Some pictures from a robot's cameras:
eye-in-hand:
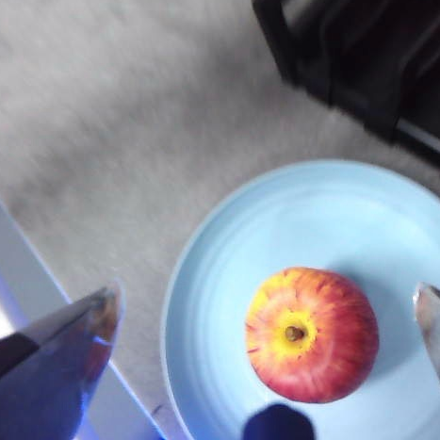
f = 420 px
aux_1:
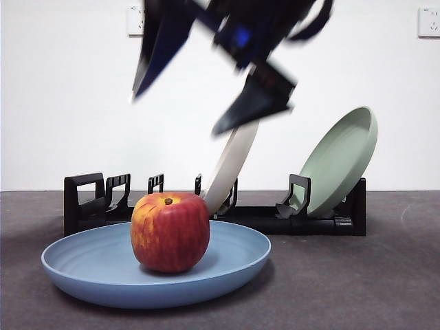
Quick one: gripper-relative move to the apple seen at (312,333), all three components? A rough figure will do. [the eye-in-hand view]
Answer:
2 centimetres to the right, 5 centimetres down and 5 centimetres forward
